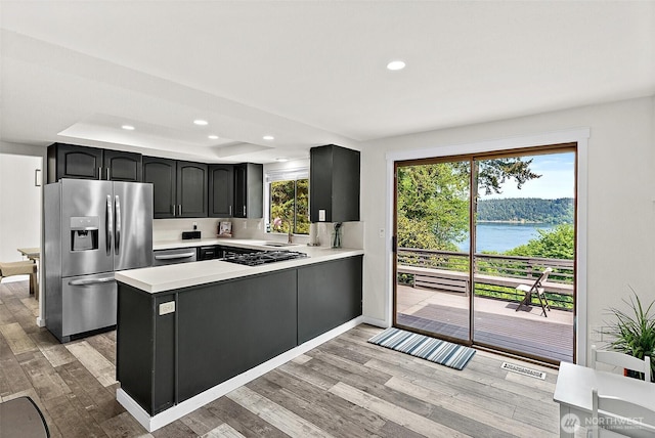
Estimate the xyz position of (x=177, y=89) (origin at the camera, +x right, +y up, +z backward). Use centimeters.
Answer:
(-109, 94, -246)

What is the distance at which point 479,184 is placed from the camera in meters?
3.66

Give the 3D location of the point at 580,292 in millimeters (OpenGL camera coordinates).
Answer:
(2231, -644, -2979)

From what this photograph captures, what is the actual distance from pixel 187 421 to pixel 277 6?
8.64 ft

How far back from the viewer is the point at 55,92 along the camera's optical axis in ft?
7.48

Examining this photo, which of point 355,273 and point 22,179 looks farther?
point 22,179

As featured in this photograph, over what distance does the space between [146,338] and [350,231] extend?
280cm

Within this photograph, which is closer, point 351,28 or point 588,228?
point 351,28

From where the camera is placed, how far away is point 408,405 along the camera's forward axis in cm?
257

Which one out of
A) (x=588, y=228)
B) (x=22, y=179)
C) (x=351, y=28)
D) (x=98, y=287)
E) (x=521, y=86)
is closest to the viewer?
(x=351, y=28)

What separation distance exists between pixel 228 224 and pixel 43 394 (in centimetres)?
372

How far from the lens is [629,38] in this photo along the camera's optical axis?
1.81m

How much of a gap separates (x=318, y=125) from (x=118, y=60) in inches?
76.7

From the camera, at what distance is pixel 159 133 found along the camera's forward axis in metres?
4.25

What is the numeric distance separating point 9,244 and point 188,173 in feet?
15.0

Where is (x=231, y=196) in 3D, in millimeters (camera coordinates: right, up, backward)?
(-1615, 371, -5707)

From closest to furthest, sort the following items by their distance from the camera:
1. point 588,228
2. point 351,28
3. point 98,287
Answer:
point 351,28
point 588,228
point 98,287

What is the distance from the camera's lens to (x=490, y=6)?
60.7 inches

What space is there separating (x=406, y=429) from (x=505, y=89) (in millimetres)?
2548

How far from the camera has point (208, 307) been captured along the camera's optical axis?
8.61ft

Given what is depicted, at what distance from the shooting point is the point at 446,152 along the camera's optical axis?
3.76m

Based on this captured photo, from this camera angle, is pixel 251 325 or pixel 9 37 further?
pixel 251 325

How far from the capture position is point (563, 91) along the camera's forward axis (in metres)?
2.59
